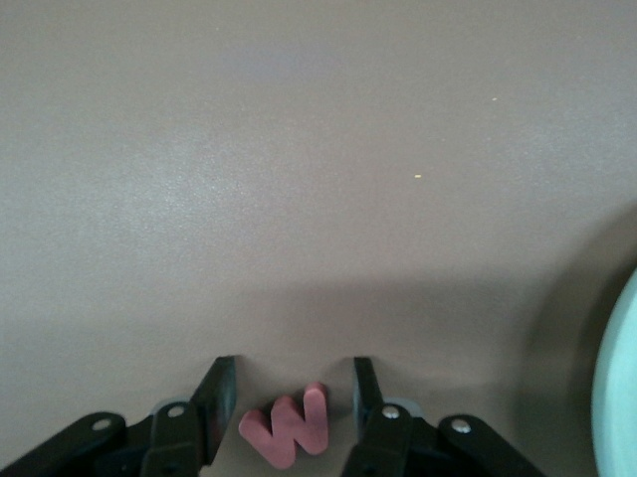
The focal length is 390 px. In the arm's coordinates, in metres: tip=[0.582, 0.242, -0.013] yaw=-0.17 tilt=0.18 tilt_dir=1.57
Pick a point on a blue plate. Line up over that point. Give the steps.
Blue plate: pixel (615, 372)
Going straight down, the gripper lands at: (295, 380)
Gap right in the picture ~ 0.111 m
Gap up in the picture ~ 0.011 m
Picture right, in the arm's axes = (cos(yaw), sin(yaw)) = (cos(-0.17), sin(-0.17)) = (0.986, -0.169)
Picture up, in the arm's axes = (-sin(yaw), cos(yaw)) = (0.169, 0.986)
Move = gap right * picture right + gap up * picture up = 0.111 * (0.986, -0.169) + 0.011 * (0.169, 0.986) = (0.111, -0.008) m
Goal = tip + move = (0.582, 0.242) + (0.111, -0.008) = (0.693, 0.234) m
Length of the move = sqrt(0.111**2 + (-0.008)**2) = 0.111 m
Lined up to begin with (within 0.02 m)? 0.111 >= 0.02, so no
